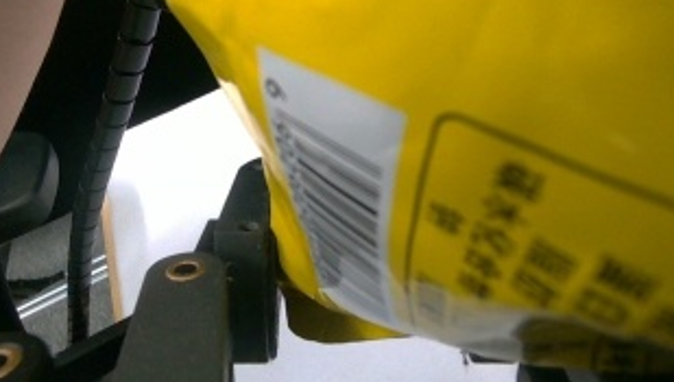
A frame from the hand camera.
The point at (188,121) nearer to the lens than the point at (125,234)?
No.

The point at (197,116) nearer to the lens than the point at (40,254)?
Yes.

The point at (7,158) nearer to the lens than the point at (83,365)?
No.

